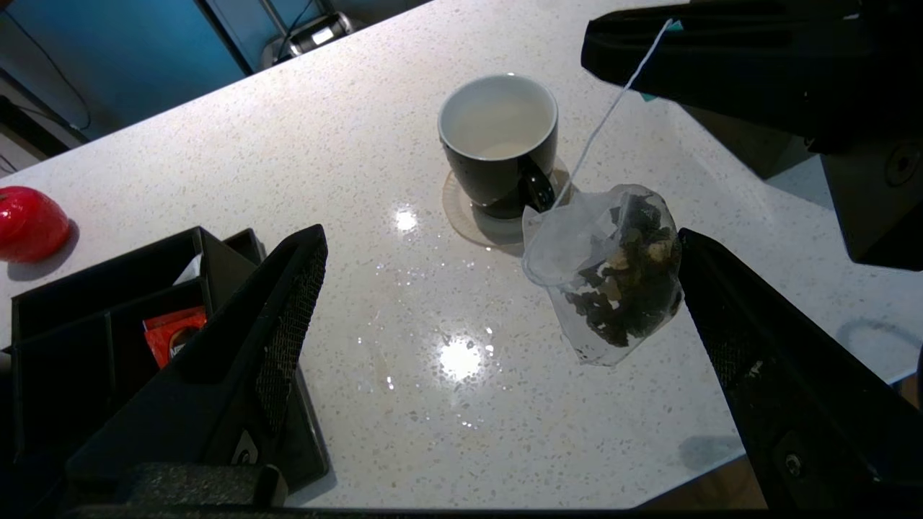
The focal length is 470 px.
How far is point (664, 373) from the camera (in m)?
0.336
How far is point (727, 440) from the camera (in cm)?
30.8
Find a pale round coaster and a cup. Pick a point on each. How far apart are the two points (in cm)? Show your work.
Pale round coaster: at (492, 231), depth ≈ 41.5 cm
Cup: at (498, 114), depth ≈ 36.9 cm
Gap in the image plane ≈ 8.9 cm
Depth gap = 41.5 - 36.9 = 4.6 cm
Distance = √(gap in the image plane² + depth gap²) = √(8.9² + 4.6²) = 10.0 cm
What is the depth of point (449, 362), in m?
0.367
